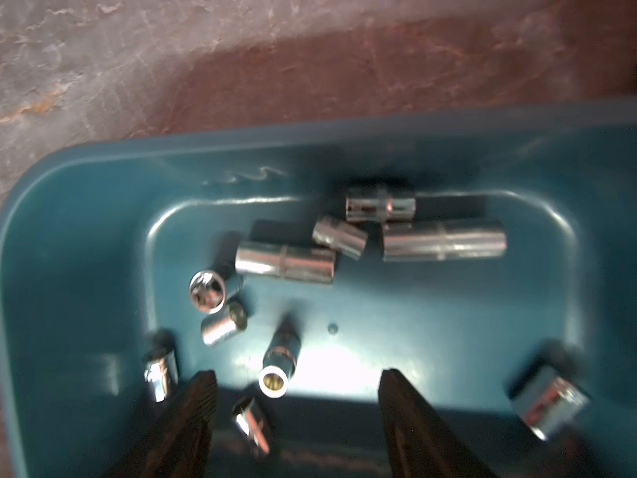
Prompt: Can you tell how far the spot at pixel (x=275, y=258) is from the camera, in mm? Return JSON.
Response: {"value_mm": 126}

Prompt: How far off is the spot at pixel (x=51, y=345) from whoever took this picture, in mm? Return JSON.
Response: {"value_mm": 103}

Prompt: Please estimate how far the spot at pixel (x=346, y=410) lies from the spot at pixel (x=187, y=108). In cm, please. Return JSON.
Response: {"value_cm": 17.5}

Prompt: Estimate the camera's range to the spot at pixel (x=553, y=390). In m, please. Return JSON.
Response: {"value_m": 0.125}

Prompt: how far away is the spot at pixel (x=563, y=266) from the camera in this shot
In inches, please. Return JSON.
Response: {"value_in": 5.1}

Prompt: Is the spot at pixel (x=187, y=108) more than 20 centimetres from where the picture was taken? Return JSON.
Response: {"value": false}

